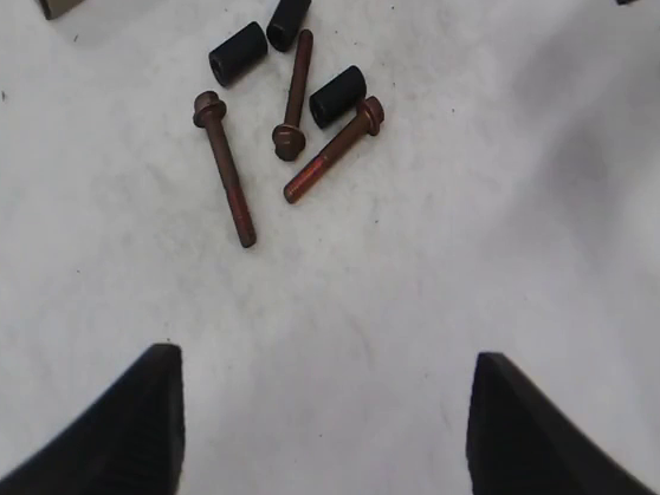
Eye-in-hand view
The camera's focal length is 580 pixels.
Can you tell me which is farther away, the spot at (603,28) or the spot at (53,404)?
spot at (603,28)
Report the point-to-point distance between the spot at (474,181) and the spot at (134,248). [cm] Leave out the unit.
17
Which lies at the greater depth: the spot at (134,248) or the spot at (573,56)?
spot at (573,56)
